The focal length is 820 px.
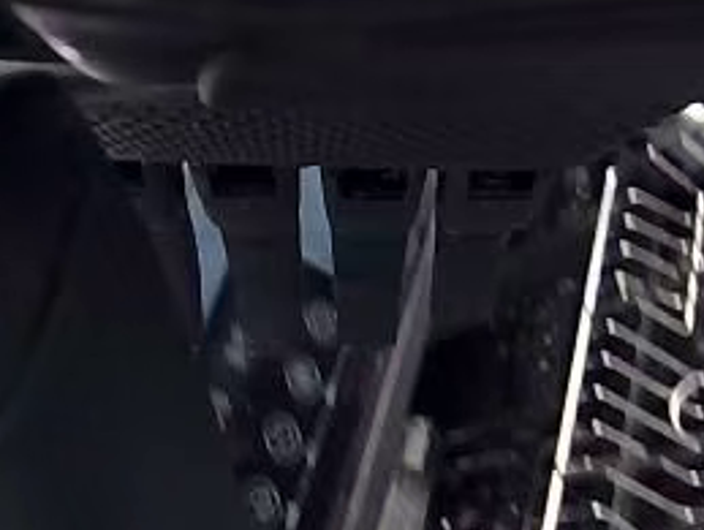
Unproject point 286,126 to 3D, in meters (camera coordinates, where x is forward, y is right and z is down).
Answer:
(0.080, -0.006, -0.013)

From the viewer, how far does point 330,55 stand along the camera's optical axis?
6.1cm

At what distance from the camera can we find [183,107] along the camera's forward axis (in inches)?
3.00

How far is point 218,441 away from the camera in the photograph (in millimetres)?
76

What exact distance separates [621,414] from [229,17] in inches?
16.10

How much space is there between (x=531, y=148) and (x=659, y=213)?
1.395 ft

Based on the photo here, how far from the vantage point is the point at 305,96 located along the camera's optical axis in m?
0.070

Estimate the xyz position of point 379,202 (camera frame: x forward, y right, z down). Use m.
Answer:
(0.118, 0.004, -0.009)

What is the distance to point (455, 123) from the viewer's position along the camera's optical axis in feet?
0.256

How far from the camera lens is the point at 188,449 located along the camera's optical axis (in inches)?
2.79

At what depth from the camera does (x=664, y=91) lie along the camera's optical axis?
7.0 centimetres

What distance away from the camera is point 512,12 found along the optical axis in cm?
5.7

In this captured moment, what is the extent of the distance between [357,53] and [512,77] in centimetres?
1.4

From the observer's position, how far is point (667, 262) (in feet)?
1.533

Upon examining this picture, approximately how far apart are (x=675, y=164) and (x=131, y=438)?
1.589 feet

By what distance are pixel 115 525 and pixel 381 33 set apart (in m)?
0.042

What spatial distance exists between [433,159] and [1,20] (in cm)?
4.6

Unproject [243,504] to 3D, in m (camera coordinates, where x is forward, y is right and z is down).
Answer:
(0.080, -0.011, 0.024)
